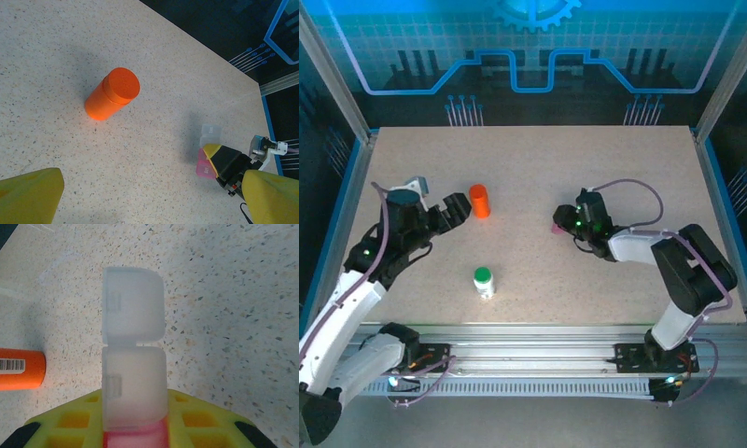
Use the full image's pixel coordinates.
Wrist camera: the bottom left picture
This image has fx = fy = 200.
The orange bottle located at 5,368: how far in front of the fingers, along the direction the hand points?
11.7 cm
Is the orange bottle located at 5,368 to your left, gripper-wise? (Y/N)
Y
